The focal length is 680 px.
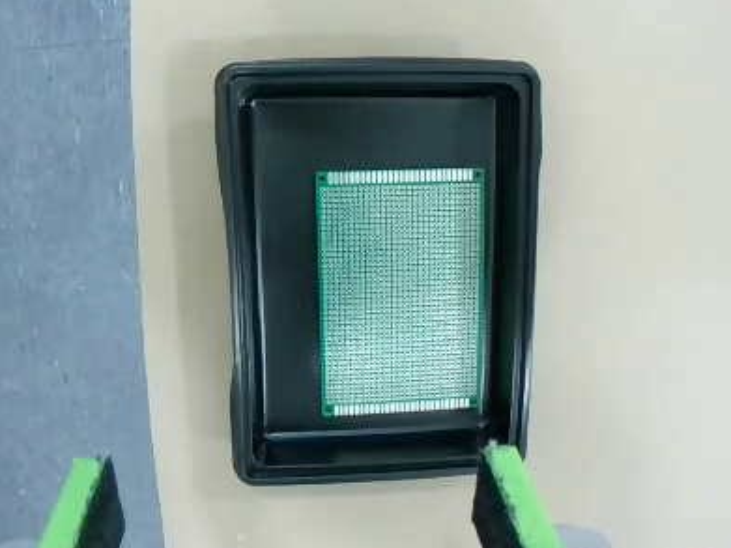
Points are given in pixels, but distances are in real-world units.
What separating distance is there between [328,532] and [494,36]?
266 millimetres

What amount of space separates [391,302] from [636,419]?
0.527 feet

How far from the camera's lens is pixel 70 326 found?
1.19m

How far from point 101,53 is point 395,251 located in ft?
3.26

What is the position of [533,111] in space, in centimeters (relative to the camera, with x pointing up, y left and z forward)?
(7.0, -7.4, 28.1)

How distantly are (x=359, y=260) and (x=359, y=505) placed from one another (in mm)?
131

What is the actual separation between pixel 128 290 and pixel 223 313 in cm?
94.8

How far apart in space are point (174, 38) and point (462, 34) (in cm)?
13.3

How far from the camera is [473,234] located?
1.044ft

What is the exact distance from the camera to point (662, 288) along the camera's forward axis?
34.1 cm

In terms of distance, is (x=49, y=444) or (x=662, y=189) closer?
(x=662, y=189)

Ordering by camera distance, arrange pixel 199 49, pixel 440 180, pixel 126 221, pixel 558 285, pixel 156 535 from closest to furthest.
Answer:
pixel 199 49, pixel 440 180, pixel 558 285, pixel 126 221, pixel 156 535

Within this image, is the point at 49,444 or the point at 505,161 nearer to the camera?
the point at 505,161

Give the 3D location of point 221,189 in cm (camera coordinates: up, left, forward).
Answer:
(3.5, 5.9, 27.2)

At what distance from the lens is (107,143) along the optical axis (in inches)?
44.46

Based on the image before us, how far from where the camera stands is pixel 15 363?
1.19m

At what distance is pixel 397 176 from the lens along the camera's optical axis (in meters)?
0.31

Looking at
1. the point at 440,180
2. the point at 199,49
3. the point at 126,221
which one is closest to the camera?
the point at 199,49

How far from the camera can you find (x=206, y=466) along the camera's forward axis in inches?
12.90

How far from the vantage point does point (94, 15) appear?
1.08 metres

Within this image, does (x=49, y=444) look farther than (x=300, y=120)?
Yes

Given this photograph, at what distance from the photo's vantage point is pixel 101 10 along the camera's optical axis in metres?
1.08

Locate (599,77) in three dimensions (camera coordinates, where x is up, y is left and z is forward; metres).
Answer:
(0.096, -0.118, 0.314)
